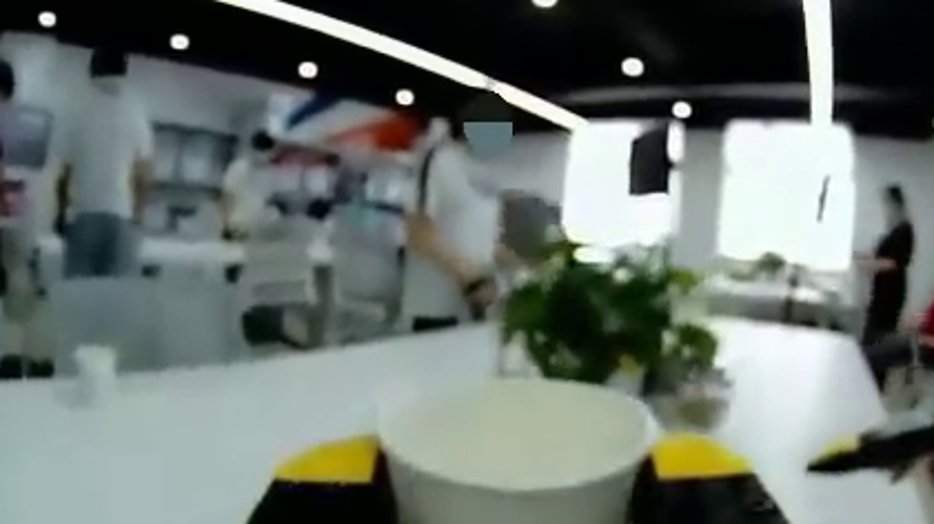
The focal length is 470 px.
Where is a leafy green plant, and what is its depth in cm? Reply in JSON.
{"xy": [589, 323], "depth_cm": 71.1}
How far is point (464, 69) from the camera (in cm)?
441.1
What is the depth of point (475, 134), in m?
1.64
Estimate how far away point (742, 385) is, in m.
0.99
